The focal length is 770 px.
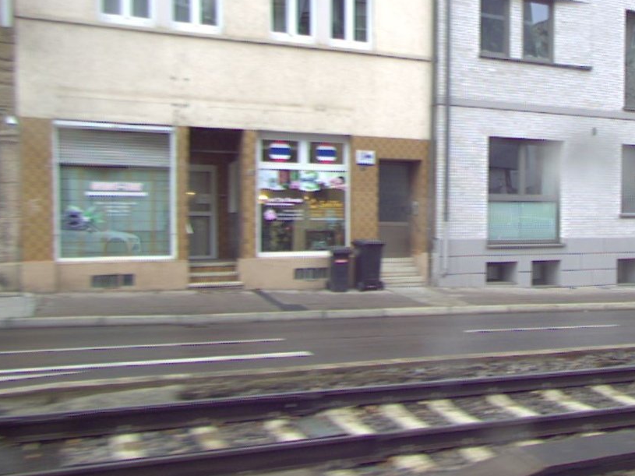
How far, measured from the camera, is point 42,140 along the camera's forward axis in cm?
1495

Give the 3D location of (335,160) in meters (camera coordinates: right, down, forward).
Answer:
(0.44, -1.63, 17.01)

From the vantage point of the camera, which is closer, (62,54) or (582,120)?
(62,54)

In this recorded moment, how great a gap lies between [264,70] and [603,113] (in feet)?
28.9

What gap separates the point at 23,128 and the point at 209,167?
4.17 metres

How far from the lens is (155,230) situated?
1597cm

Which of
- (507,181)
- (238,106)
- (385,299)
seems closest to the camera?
(385,299)

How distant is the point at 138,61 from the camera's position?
50.6 ft

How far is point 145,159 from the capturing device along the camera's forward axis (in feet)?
51.5

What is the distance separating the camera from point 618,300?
16105 mm

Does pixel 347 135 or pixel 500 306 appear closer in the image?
pixel 500 306

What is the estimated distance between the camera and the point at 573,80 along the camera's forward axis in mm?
18552

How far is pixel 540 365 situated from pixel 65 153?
34.0 ft

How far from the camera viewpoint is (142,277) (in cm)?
1550

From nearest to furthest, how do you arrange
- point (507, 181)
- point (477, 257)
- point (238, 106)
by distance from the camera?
point (238, 106)
point (477, 257)
point (507, 181)

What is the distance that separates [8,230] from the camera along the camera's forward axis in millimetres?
14806

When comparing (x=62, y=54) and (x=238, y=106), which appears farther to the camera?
(x=238, y=106)

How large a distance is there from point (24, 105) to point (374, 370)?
32.1 ft

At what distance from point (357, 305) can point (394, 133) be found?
4.74 meters

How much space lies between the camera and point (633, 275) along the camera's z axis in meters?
19.6

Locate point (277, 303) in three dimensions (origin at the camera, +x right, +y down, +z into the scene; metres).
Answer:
(-0.65, 1.12, 13.83)

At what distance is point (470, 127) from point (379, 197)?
8.82 ft

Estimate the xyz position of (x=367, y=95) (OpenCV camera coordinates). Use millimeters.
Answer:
(1131, -3023, 16967)
